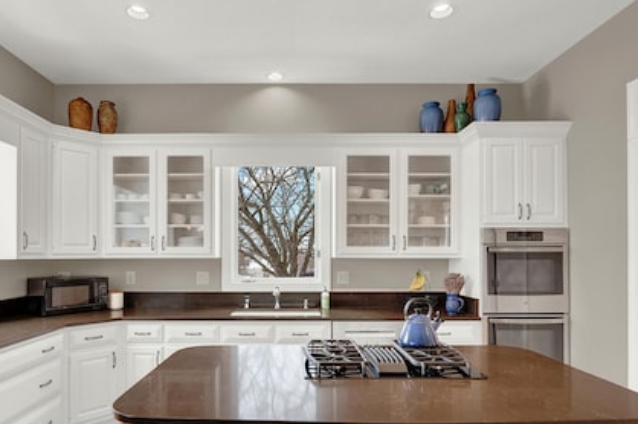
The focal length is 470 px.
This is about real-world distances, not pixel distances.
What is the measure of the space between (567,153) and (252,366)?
2999 millimetres

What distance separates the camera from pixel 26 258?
10.4ft

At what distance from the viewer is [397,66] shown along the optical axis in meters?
3.94

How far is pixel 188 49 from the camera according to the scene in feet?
11.5

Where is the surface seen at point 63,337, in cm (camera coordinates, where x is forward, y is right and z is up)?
(310, -179, -88)

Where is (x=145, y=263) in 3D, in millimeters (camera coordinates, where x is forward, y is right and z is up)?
(4085, -1561, -462)

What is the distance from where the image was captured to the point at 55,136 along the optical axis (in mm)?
3562

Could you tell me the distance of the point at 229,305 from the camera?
161 inches

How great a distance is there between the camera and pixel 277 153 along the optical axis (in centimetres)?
400

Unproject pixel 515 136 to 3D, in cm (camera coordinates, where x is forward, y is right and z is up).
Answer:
(373, 147, 56)

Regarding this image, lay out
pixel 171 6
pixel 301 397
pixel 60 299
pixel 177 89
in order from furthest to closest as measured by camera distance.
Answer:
pixel 177 89 → pixel 60 299 → pixel 171 6 → pixel 301 397

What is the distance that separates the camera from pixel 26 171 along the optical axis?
10.6ft

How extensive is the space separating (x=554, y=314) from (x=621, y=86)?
164cm

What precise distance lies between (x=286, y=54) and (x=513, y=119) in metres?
2.16

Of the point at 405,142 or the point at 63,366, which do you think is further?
the point at 405,142

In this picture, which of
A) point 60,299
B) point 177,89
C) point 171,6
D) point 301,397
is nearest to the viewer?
point 301,397

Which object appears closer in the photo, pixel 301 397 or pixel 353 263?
pixel 301 397

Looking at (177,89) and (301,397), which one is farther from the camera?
(177,89)

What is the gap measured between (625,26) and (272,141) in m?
2.50

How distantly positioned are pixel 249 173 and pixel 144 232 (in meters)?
1.07

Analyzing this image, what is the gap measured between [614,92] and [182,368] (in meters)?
3.15

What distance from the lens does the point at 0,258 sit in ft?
9.89

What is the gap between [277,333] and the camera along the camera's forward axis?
3563 millimetres
